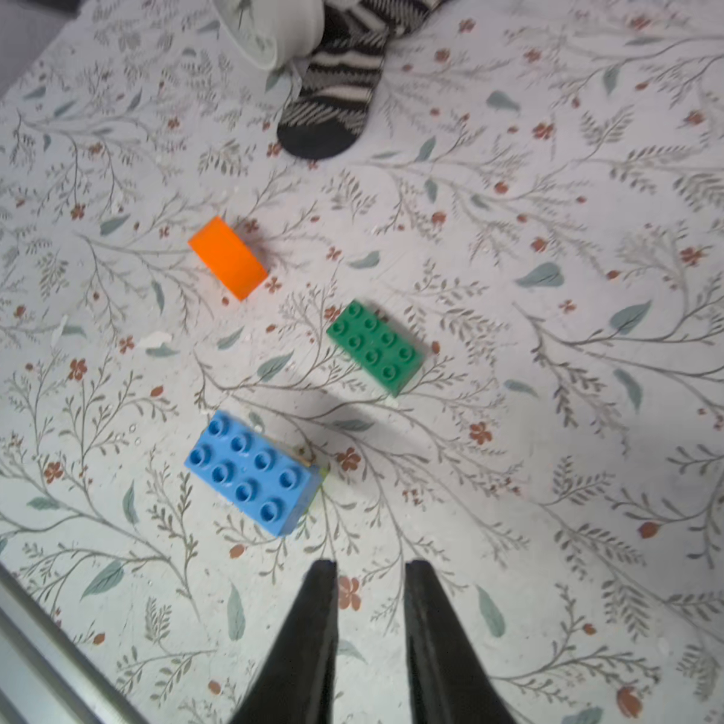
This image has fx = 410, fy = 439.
With respect to the gripper, is the light-blue brick at pixel <263, 481> located on the left or on the right?
=> Left.
What's the along-axis gap between the gripper tips and the light-blue brick at pixel <263, 481>, in centimetres?
=> ~9cm.
